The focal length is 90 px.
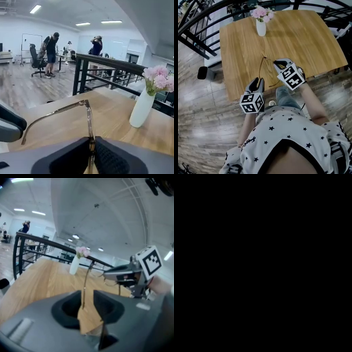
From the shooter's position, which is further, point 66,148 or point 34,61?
point 34,61

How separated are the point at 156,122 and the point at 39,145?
23.21 inches

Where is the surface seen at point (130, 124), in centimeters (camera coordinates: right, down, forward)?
(21.1, 18.5, 40.1)

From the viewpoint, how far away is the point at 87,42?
5.22 metres

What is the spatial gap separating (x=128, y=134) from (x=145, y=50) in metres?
5.04

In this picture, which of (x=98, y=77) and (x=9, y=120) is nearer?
(x=9, y=120)

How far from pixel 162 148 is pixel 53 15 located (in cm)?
623.4

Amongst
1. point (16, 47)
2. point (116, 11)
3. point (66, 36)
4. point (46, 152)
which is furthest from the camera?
point (66, 36)

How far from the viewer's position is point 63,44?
17.427 ft

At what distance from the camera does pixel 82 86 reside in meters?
1.28

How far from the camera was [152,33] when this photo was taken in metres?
2.98

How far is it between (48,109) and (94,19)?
18.482ft

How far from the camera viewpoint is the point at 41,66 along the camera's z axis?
3.08 metres

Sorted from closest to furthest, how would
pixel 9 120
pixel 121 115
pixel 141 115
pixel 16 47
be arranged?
pixel 9 120, pixel 141 115, pixel 121 115, pixel 16 47

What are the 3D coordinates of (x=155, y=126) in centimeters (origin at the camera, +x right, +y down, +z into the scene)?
(37.1, 21.2, 39.6)

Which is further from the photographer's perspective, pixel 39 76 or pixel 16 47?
pixel 16 47

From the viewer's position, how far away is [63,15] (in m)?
4.30

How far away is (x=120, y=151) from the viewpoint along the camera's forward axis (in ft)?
0.22

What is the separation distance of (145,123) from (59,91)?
219.6 cm

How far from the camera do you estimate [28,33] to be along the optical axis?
13.991ft

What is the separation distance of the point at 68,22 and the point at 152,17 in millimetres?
4613

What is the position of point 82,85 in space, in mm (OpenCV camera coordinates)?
(-68, -26, 1275)

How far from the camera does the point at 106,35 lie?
4.92 m
